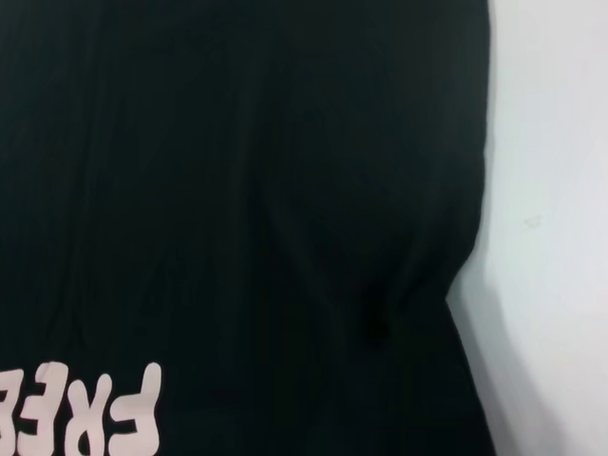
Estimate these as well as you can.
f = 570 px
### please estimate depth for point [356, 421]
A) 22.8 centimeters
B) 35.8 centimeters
A

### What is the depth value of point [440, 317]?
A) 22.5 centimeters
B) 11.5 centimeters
A

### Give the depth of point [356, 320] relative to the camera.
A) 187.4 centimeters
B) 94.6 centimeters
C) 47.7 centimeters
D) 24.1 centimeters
D

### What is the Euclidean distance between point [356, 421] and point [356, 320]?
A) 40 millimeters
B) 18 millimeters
A

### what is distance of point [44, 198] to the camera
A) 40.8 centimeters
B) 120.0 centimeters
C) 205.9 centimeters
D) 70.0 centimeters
A

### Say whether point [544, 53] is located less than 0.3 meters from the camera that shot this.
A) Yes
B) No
A

